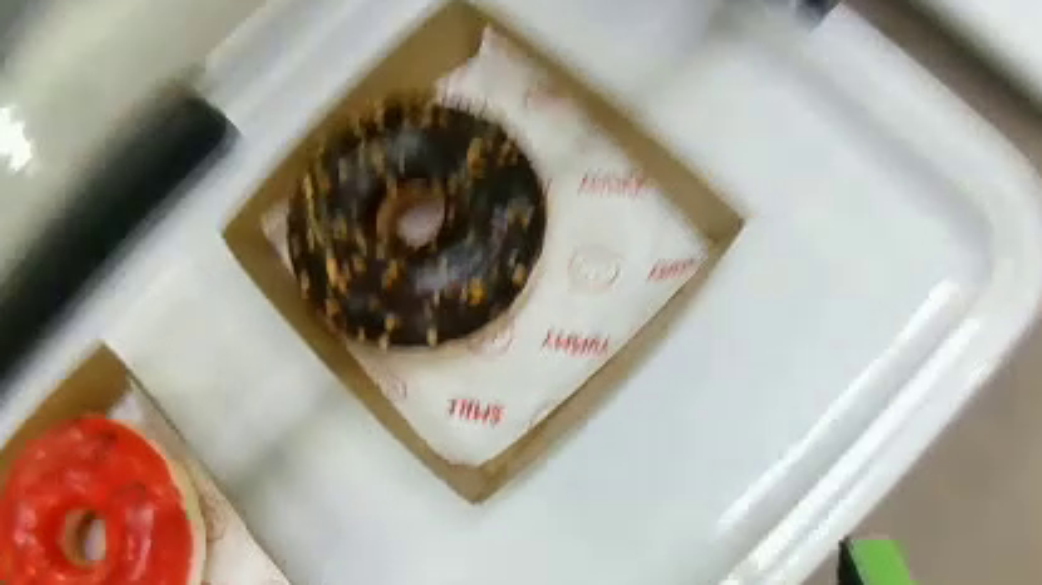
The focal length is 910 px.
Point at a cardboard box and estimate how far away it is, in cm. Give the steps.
Pixel: (443, 41)
Edge pixels: (334, 105), (621, 378)
Apparent size = √((621 - 334)² + (378 - 105)²) = 396 px
Physical size ≈ 14.4 cm
Distance from the camera = focal length · physical size / apparent size = 910 · 14.4 / 396 = 33.1 cm
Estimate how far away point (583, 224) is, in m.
0.32
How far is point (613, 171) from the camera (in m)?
0.32
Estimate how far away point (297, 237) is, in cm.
30.9
